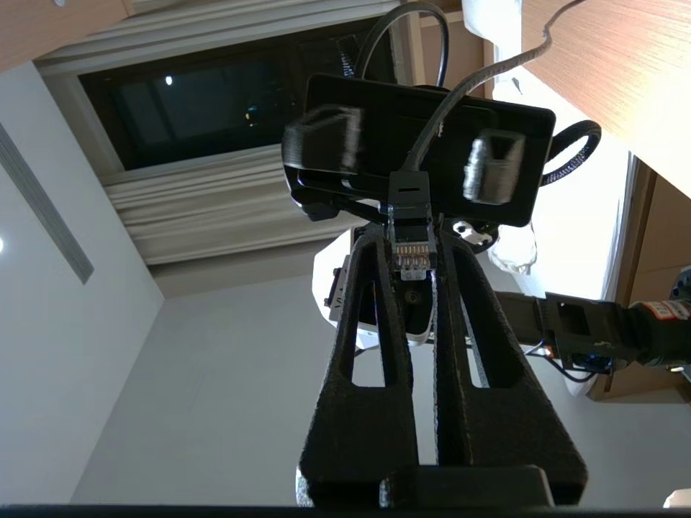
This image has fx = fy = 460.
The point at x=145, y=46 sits 2.70 meters from the camera.
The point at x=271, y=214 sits 3.11 meters from the camera.
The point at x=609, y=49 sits 0.66 meters from the camera.
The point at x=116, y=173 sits 3.04 meters from the camera.
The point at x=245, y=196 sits 3.06 meters from the camera.
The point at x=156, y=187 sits 3.06 meters from the camera.
